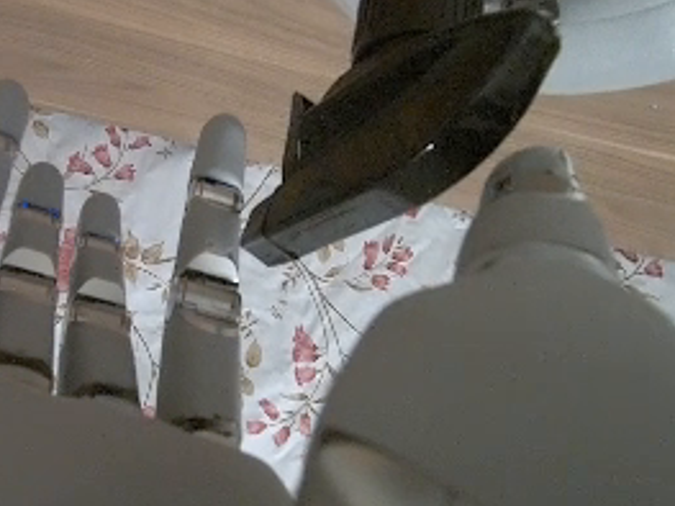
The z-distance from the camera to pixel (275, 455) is 0.590 m.
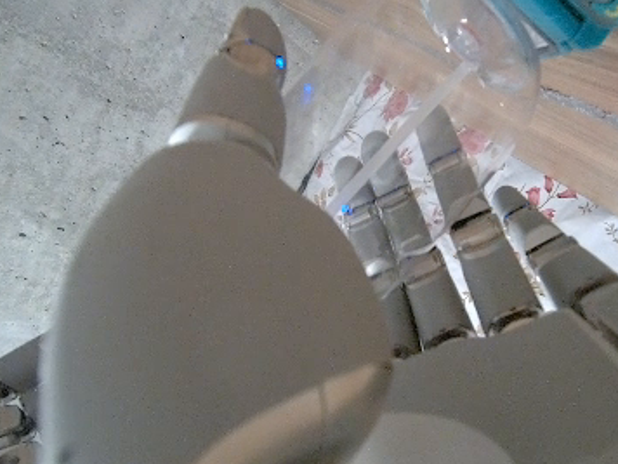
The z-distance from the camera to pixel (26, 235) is 0.813 m.
